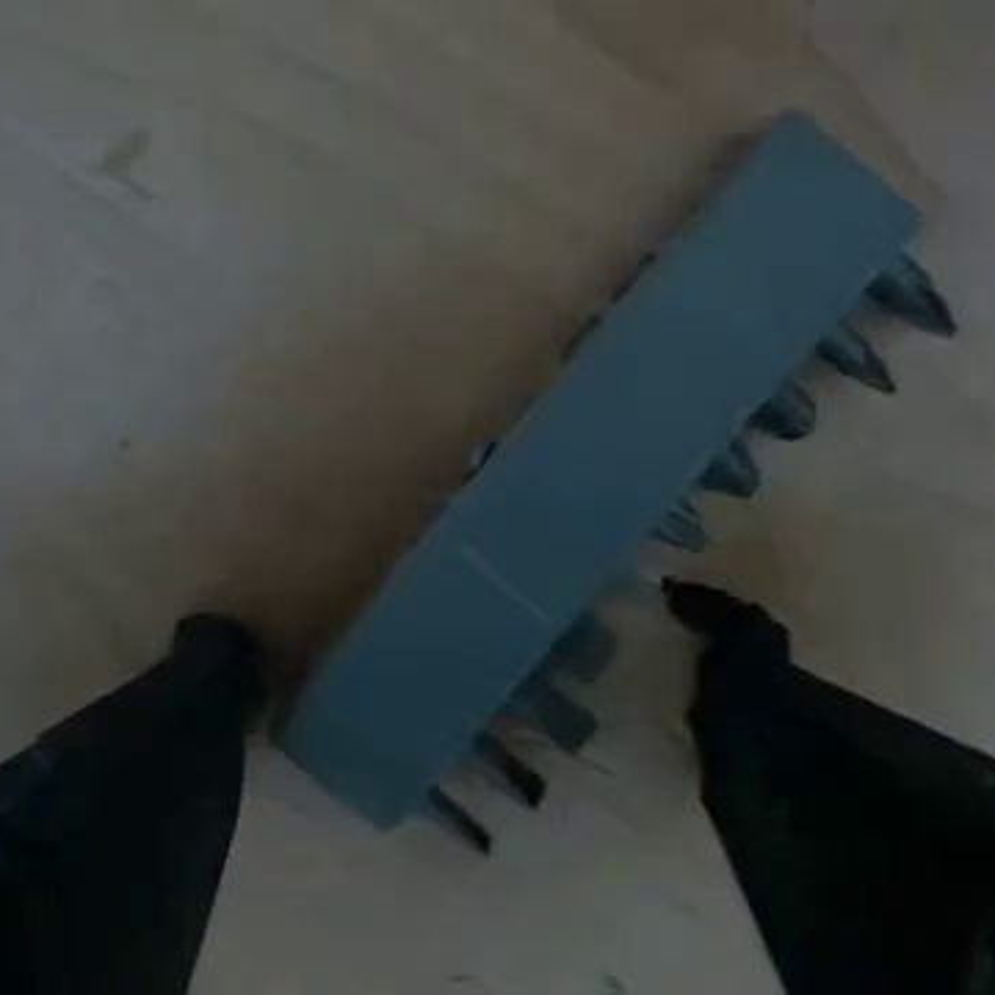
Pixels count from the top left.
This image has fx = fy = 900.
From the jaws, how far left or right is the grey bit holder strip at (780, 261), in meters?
Right: 0.028 meters
